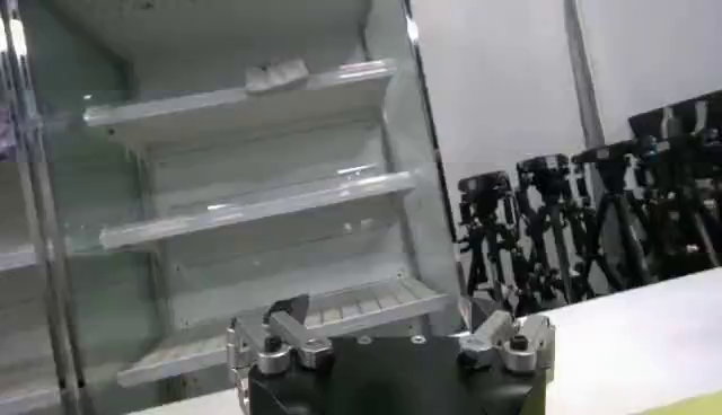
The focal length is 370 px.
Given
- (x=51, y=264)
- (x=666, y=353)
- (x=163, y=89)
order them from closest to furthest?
(x=666, y=353)
(x=51, y=264)
(x=163, y=89)

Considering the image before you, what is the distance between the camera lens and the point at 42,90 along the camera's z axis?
894mm

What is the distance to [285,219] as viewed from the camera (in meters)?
1.38

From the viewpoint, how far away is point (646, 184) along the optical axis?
136.3 centimetres

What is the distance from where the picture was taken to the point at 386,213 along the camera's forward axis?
142.9 cm

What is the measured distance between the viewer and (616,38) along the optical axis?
1.86 m

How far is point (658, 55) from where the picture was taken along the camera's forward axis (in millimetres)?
1897

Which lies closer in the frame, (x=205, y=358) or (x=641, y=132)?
(x=205, y=358)

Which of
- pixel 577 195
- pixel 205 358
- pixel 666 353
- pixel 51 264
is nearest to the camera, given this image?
pixel 666 353

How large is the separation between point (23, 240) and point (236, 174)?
725mm

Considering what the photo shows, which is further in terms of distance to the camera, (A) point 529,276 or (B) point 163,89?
(B) point 163,89

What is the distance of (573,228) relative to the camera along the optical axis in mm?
1389

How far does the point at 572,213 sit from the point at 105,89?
1.66m

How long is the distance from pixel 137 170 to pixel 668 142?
1.97m

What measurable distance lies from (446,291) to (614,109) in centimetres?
147.9

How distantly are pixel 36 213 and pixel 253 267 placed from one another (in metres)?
0.65

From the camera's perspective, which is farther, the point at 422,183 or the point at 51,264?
the point at 422,183

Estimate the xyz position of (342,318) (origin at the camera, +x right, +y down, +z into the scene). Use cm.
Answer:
(-5.7, 30.6, 107.1)

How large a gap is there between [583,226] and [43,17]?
6.189 ft

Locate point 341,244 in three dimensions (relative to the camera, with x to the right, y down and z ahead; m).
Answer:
(-0.078, 0.120, 1.401)

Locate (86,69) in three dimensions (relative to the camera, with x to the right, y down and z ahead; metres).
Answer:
(-0.814, -0.422, 1.089)

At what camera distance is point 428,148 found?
1008mm

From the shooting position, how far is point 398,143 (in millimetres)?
1286
